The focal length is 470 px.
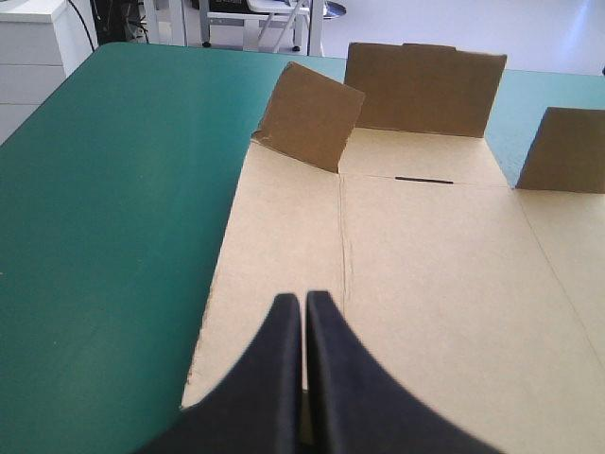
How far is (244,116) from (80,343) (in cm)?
34.0

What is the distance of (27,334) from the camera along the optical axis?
1.058 ft

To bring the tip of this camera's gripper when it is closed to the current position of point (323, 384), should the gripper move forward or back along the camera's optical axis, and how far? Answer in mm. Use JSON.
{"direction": "back", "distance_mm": 43}

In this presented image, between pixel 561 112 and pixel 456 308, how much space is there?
23.4 cm

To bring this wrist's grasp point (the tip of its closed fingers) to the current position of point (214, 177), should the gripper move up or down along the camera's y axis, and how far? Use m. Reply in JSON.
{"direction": "up", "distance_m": 0.058}

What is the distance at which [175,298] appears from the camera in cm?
35.3

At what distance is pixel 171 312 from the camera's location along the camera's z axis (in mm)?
343

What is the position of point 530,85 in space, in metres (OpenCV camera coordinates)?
(0.347, -0.177, 0.706)

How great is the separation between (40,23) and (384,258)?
1433mm

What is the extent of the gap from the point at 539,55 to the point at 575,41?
455mm

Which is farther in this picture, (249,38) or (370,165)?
(249,38)

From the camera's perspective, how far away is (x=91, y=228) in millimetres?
408

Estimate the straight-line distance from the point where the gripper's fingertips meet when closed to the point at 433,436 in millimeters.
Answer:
62

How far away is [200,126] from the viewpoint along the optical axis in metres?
0.555

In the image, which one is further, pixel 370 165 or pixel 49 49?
pixel 49 49

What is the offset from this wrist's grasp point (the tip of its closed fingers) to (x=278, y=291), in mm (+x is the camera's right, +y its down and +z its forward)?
(-17, 34, 229)

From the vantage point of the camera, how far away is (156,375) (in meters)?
0.303

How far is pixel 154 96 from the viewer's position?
1.989ft

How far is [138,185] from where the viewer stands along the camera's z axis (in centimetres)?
45.8

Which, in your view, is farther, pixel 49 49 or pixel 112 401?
pixel 49 49

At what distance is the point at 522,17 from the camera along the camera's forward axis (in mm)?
3443

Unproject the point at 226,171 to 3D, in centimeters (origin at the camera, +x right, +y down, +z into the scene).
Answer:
(-7.5, -3.3, 48.5)

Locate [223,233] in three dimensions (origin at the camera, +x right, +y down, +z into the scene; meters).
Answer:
(-0.066, 0.026, 0.412)

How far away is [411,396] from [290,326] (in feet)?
0.100

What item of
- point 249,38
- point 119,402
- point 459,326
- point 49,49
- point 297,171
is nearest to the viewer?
point 119,402

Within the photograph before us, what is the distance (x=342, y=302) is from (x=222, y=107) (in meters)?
0.337

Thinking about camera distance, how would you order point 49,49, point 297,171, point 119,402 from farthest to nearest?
point 49,49, point 297,171, point 119,402
